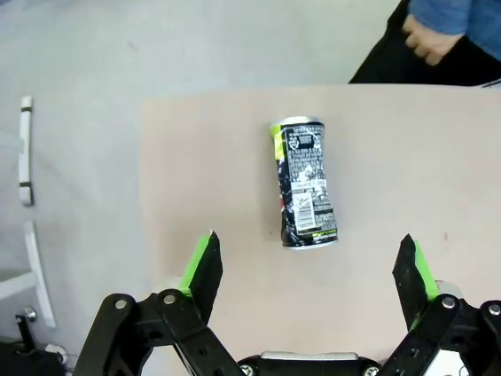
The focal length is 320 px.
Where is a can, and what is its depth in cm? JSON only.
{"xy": [308, 216], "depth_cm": 26.9}
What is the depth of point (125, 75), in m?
1.135
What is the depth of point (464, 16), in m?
0.343
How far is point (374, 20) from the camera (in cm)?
119.3
